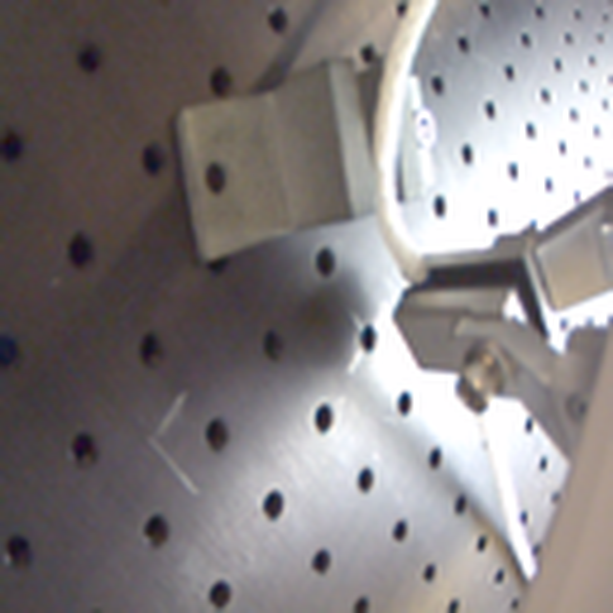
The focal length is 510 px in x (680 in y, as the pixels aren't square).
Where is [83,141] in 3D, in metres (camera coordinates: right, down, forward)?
(-0.052, -0.029, 0.106)

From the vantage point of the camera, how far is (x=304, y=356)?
143 millimetres

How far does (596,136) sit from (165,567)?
29.5 centimetres

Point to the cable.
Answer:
(395, 146)

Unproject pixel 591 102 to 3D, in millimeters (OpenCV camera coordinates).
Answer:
(170, -94, 264)

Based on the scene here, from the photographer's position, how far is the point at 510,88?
206 mm

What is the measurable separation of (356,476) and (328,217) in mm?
67

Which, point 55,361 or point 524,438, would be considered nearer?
point 55,361

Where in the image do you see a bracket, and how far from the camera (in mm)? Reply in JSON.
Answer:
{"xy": [275, 155], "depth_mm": 132}

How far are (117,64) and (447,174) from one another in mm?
120

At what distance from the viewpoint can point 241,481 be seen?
132mm

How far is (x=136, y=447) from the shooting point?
4.53 inches

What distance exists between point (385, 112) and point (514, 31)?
0.453 ft

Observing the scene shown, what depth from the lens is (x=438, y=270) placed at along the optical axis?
0.131 metres

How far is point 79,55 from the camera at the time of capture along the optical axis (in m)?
0.108

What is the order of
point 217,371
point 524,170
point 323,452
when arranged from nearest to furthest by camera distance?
point 217,371 → point 323,452 → point 524,170

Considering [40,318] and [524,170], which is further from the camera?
[524,170]

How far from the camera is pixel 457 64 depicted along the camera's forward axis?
183mm

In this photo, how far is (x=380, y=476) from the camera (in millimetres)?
163
